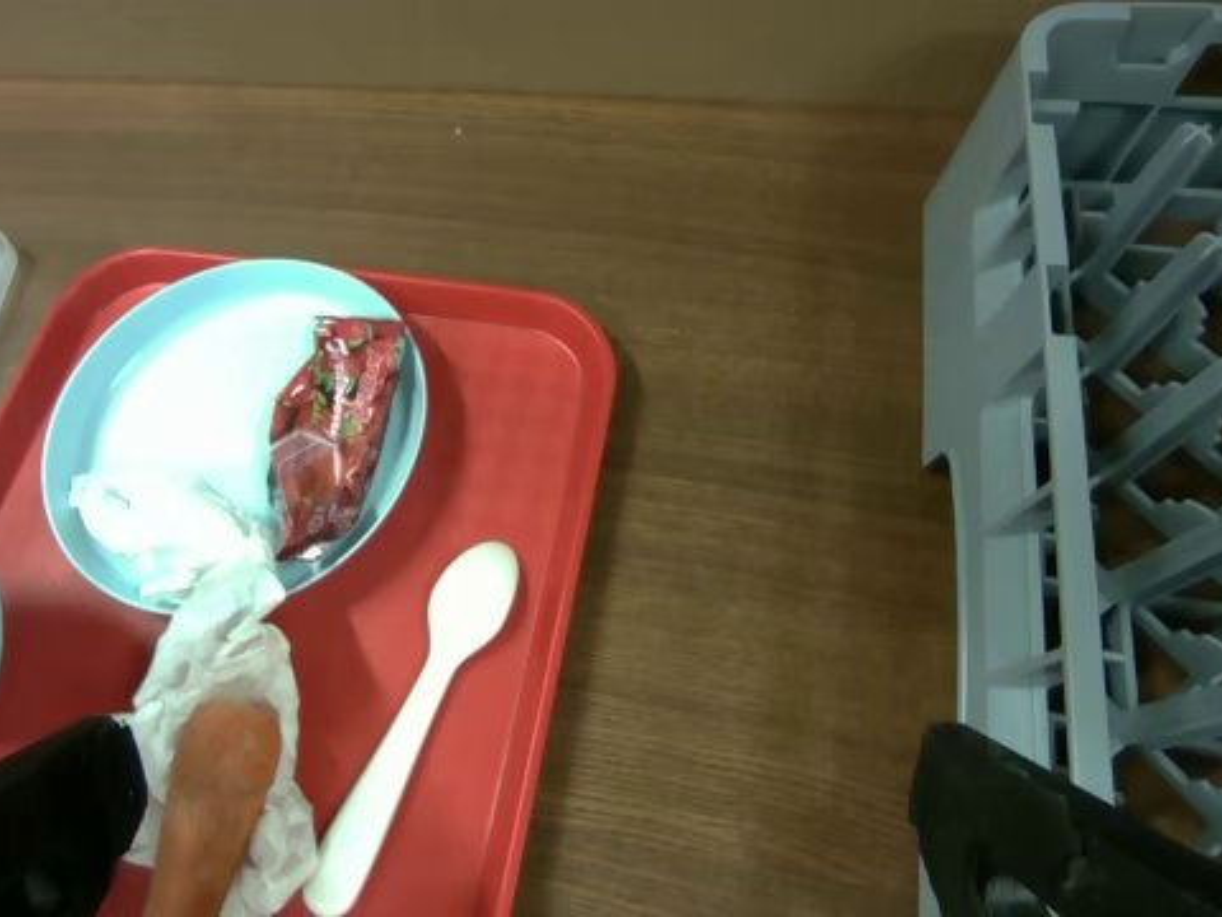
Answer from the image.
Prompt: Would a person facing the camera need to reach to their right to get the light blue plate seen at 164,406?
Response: Yes.

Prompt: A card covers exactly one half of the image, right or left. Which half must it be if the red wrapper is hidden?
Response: Left.

